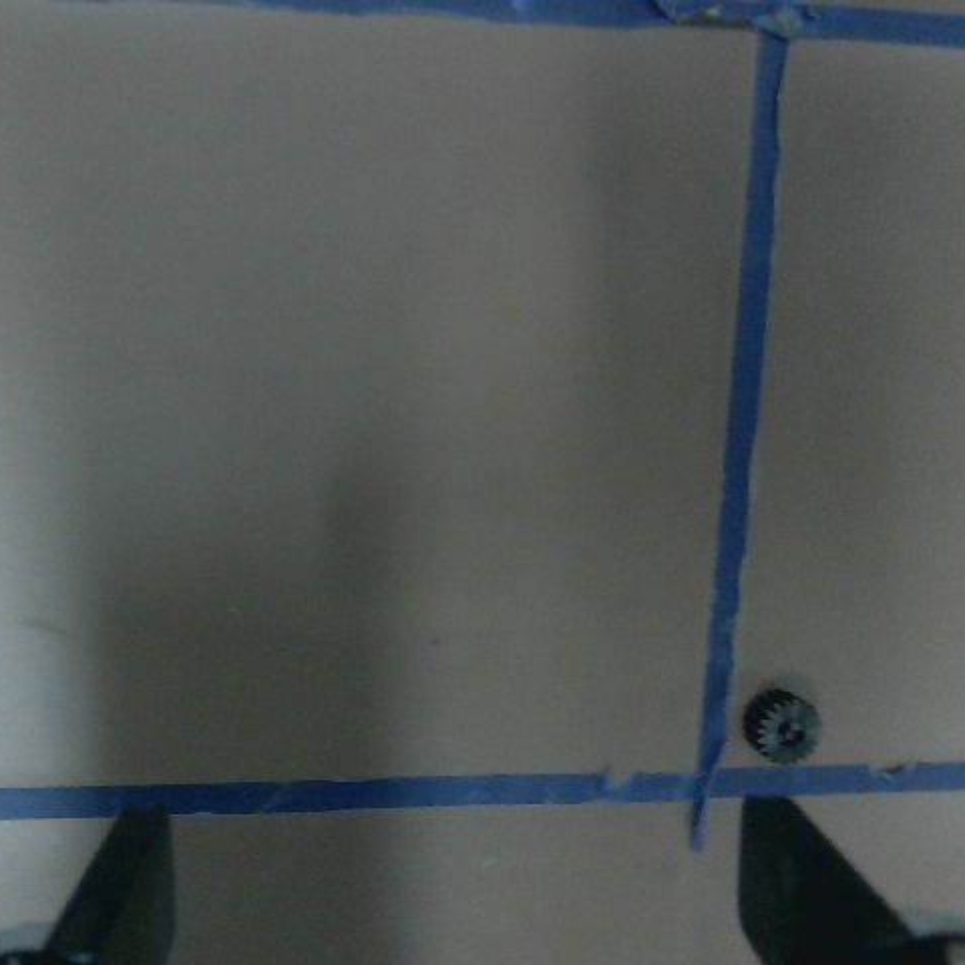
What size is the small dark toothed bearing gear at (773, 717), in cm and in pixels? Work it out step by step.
Actual size ≈ 2.6 cm
Edge pixels: (754, 698), (808, 752)
Size in pixels = √((808 - 754)² + (752 - 698)²) = 76 px
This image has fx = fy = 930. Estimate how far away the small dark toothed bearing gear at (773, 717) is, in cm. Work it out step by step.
Distance from the camera = focal length · actual size / size in pixels = 930 · 2.6 / 76 = 31.8 cm
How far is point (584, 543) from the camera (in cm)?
29.2
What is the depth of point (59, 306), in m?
0.271
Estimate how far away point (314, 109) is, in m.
0.271
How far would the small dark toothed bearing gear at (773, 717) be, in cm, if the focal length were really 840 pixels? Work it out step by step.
Distance from the camera = focal length · actual size / size in pixels = 840 · 2.6 / 76 = 28.7 cm
